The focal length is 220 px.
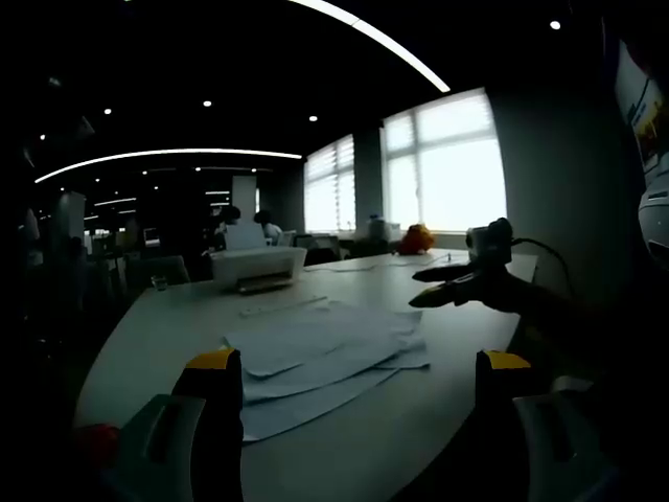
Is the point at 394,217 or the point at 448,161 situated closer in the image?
the point at 448,161

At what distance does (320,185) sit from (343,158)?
902 mm

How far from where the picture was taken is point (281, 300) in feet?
2.311

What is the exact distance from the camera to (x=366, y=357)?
370 millimetres

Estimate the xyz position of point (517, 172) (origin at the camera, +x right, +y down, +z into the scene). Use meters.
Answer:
(1.671, -0.804, 1.662)

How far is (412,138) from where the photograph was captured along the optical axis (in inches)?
105.74

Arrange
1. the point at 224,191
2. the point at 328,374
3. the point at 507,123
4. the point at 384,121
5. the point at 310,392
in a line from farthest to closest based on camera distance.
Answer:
the point at 224,191
the point at 384,121
the point at 507,123
the point at 328,374
the point at 310,392

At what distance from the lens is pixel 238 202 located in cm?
526.1

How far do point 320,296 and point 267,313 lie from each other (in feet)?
0.694

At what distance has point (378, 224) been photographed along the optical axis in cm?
272.9

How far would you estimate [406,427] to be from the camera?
0.652ft

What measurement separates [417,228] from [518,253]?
115.8 centimetres

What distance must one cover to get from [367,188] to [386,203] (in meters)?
0.460

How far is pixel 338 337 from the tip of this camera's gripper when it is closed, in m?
0.358

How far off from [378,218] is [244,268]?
7.080 feet

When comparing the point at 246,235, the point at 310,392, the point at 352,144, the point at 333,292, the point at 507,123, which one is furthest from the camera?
the point at 352,144

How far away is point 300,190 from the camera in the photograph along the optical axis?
5.201 meters

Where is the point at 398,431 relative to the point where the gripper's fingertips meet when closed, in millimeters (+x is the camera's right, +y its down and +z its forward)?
(57, 164, 69)

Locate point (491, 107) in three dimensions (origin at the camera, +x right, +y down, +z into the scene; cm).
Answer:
(155.4, -161.5, 170.0)

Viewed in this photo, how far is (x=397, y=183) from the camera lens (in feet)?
9.900

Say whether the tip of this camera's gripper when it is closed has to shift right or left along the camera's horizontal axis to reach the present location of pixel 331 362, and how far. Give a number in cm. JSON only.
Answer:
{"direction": "left", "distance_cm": 3.5}

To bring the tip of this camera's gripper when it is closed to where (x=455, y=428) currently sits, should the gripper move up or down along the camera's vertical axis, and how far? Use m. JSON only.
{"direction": "down", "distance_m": 0.164}

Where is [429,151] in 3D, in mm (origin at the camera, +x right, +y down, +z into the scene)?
(981, -1295, 2519)

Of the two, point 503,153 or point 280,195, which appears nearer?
point 503,153

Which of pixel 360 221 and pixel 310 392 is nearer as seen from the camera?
pixel 310 392

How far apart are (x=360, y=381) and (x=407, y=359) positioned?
0.100 m

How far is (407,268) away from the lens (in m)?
1.203
